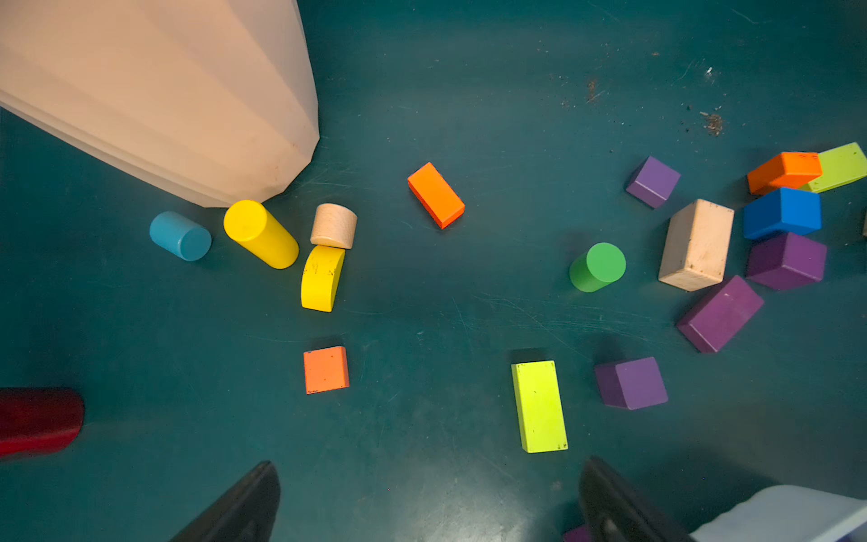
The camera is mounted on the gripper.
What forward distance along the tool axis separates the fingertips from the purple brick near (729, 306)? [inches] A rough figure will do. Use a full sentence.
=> Only counting the approach direction, the purple brick near (729, 306) is forward of the fingertip plane by 6 in.
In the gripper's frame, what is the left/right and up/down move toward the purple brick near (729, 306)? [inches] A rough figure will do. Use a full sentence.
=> Move the gripper 9 in to the right and 1 in down.
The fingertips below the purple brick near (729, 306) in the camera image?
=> Yes.
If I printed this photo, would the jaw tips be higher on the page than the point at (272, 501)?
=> Yes.
